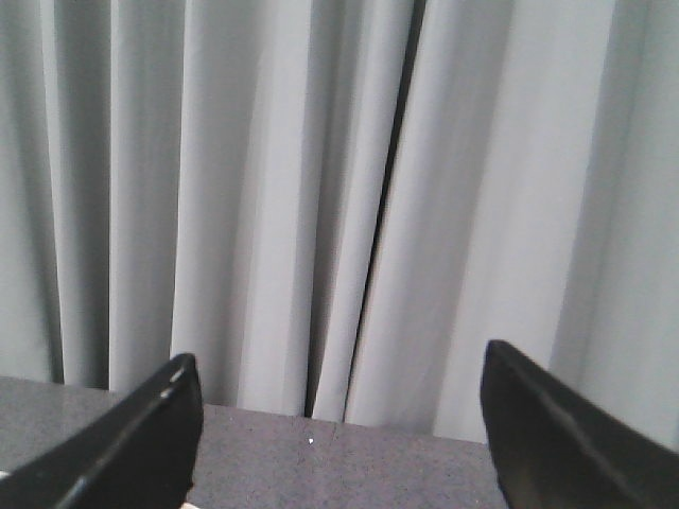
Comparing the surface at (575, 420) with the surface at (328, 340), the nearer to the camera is the surface at (575, 420).
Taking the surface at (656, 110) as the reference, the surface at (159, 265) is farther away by 13.3 centimeters.
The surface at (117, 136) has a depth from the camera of 65.2 centimeters.
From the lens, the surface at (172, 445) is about 9.3 centimeters away.
